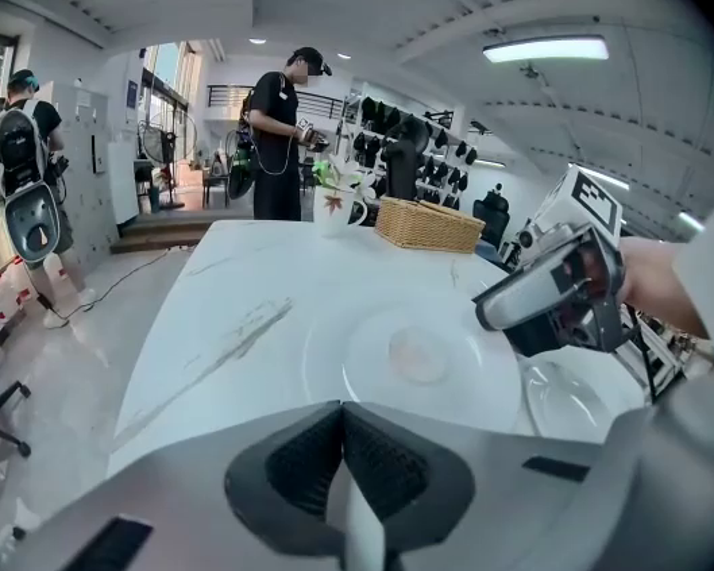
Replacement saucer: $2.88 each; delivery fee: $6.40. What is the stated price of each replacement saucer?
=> $2.88 each
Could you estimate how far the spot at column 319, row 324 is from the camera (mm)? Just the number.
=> 181
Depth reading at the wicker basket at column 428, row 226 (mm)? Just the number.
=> 456
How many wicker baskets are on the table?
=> There is one wicker basket on the table.
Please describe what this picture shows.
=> A wide-angle view from a gripper shows a white table with a plate, a basket and a decorated cup on it, in a bright indoor space where people carrying equipment stand in the background.
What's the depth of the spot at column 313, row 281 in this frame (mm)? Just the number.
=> 247
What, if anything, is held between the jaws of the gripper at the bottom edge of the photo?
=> Nothing is visibly held.
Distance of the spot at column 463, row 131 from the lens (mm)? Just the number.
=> 2963
